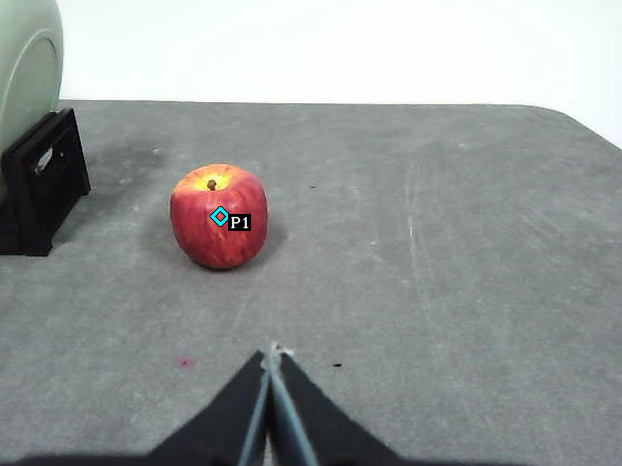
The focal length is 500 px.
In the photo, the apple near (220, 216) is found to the left of the gripper.
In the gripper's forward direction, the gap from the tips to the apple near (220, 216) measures 8.2 inches.
